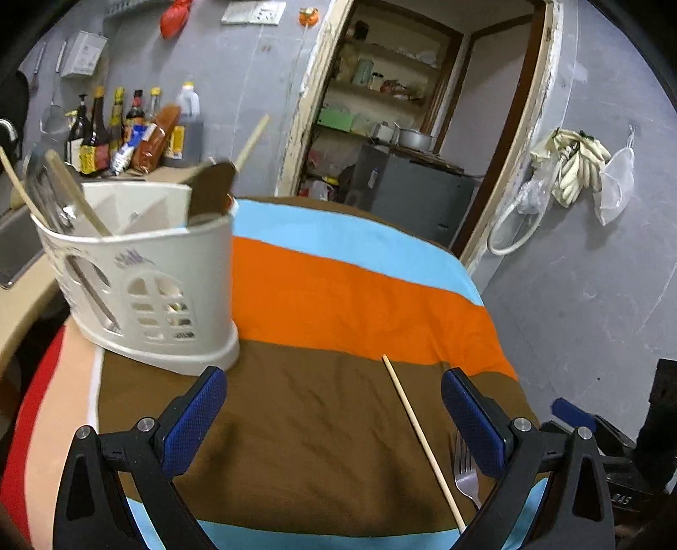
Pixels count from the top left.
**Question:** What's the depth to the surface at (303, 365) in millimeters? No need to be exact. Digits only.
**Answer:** 213

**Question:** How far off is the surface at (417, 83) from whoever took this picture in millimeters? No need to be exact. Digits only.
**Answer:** 1436

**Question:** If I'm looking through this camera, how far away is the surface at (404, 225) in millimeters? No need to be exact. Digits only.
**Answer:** 1187

